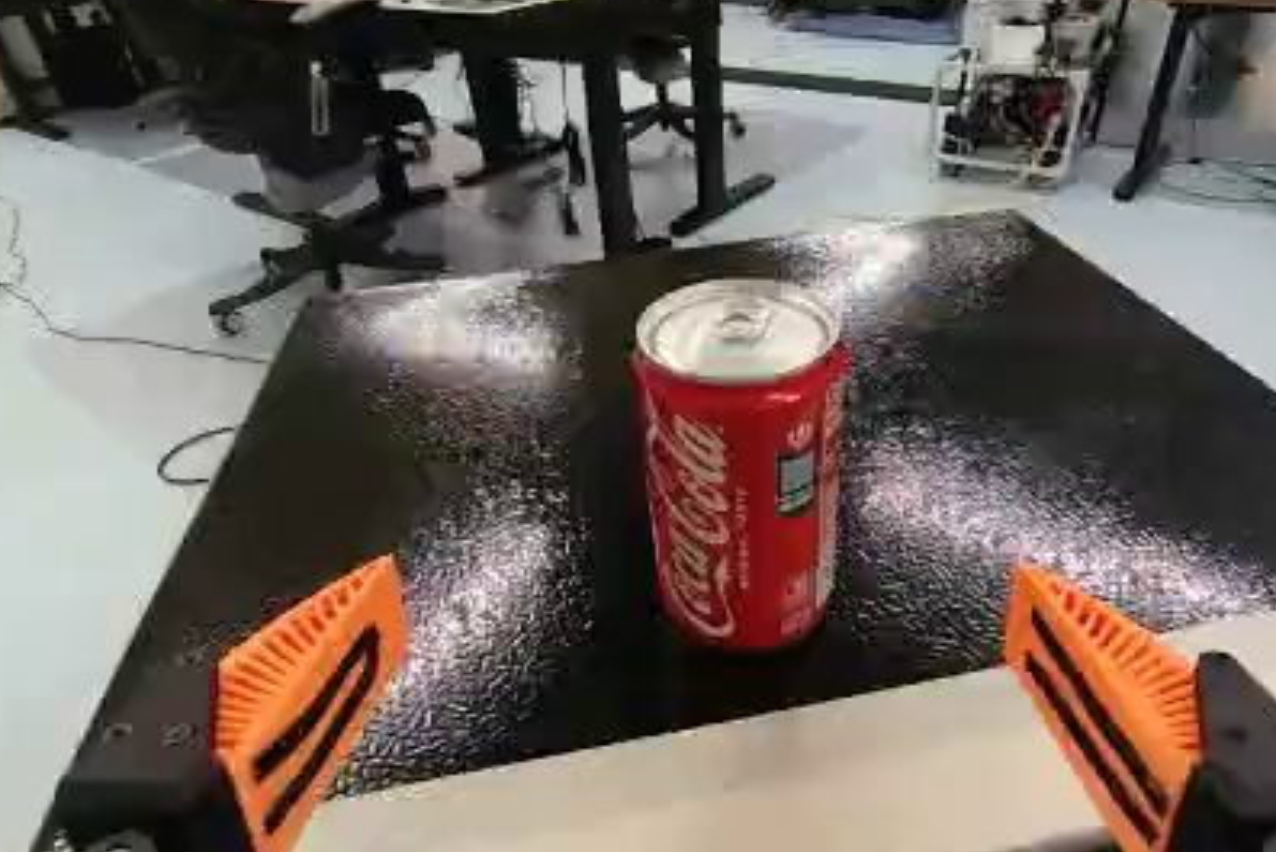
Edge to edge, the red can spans two inches.
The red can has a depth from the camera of eight inches.
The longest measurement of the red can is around four inches.
